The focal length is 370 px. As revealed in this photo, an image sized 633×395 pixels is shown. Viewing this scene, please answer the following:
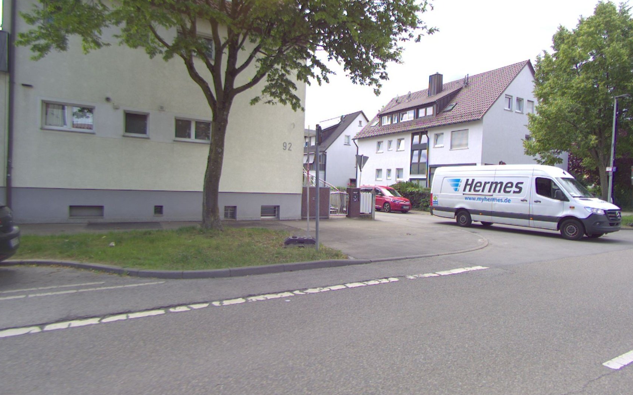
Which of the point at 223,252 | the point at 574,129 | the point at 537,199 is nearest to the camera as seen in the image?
the point at 223,252

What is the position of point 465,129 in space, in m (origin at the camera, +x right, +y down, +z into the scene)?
(11.59, -5.05, 27.81)

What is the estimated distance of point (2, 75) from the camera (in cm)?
1043

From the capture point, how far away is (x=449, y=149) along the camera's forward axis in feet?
95.4

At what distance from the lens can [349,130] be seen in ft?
161

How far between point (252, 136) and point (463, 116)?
19533 mm

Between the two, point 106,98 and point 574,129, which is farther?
point 574,129

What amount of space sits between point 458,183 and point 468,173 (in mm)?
650

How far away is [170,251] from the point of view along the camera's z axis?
302 inches

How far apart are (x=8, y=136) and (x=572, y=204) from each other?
1734 centimetres

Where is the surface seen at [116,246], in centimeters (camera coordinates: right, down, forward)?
(-416, 98, 785)

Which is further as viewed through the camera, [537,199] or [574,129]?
[574,129]

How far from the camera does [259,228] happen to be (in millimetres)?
10679

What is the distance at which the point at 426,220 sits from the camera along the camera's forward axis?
1704 cm

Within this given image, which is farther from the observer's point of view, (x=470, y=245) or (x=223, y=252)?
(x=470, y=245)

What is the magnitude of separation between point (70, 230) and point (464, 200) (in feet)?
45.8

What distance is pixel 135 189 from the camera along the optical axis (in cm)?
1217

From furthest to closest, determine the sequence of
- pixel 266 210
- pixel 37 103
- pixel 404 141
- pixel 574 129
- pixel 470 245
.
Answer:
pixel 404 141
pixel 574 129
pixel 266 210
pixel 37 103
pixel 470 245

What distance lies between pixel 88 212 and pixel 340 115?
42.0 meters

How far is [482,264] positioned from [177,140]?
10148 mm

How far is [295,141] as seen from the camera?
579 inches

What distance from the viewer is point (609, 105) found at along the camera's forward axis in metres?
19.1

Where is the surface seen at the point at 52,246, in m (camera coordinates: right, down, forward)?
(-5.32, 0.96, 7.69)
